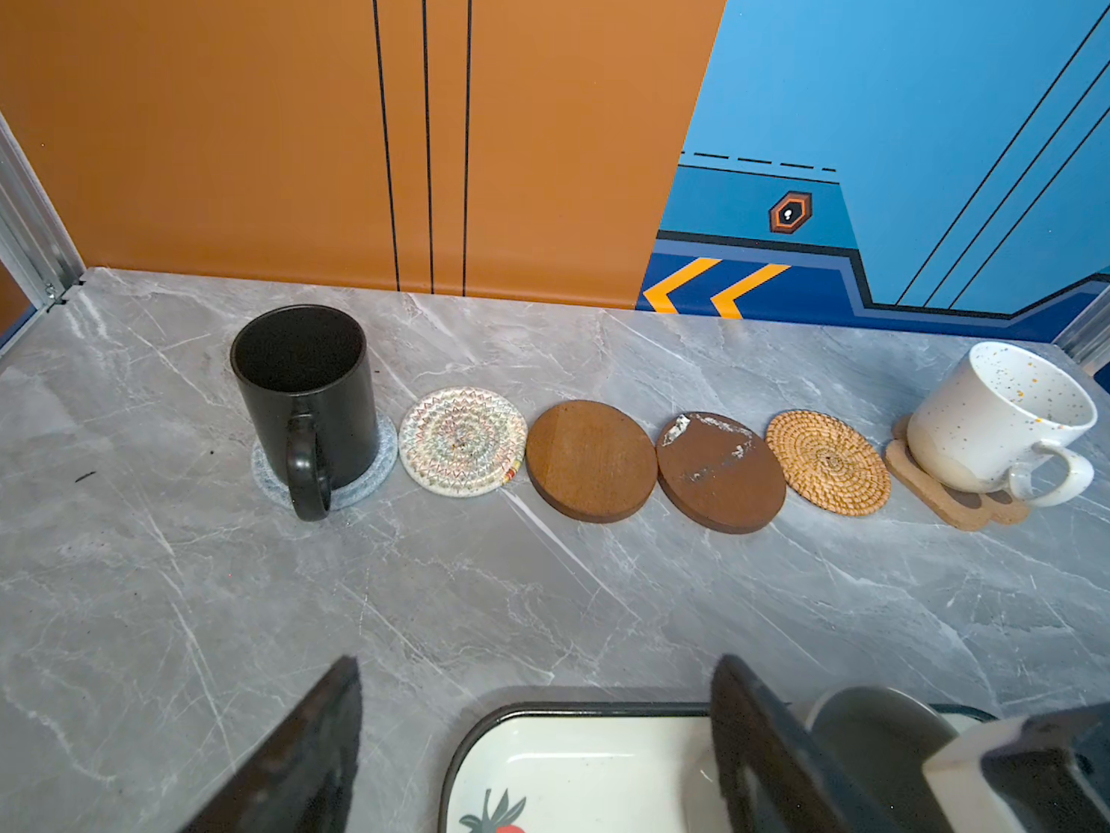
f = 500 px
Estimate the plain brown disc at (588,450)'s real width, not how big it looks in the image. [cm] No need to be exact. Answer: 11
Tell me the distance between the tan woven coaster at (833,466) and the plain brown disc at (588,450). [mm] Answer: 222
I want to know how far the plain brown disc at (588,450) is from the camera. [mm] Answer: 413
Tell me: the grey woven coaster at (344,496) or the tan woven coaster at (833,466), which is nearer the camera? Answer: grey woven coaster
